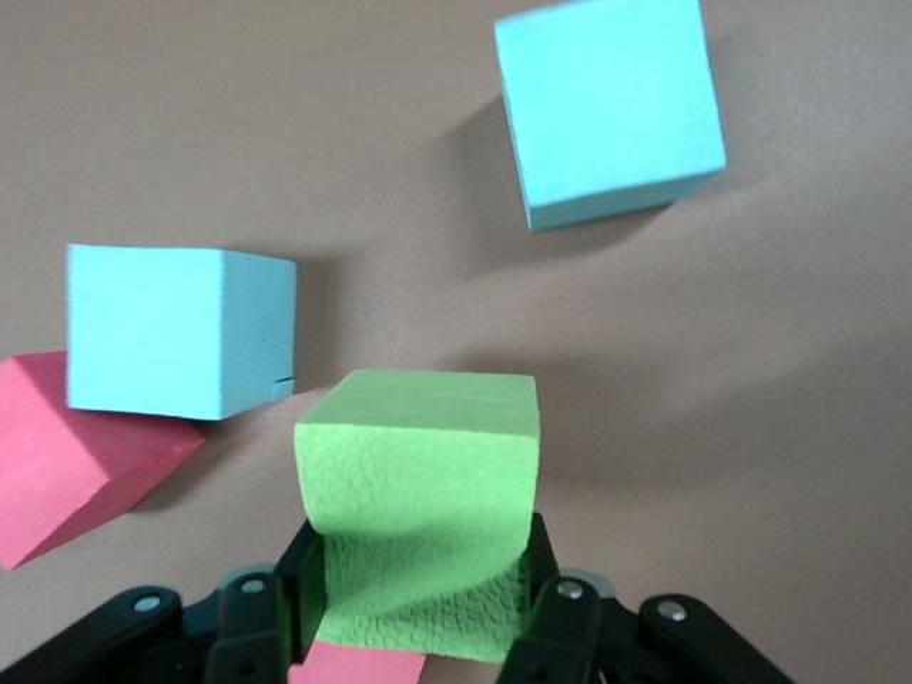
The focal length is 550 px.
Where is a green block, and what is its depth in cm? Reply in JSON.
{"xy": [419, 459], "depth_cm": 13.3}
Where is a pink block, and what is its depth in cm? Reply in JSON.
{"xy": [77, 469], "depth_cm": 20.2}
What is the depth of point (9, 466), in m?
0.205
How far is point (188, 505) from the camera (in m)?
0.262
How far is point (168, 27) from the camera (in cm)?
24.5
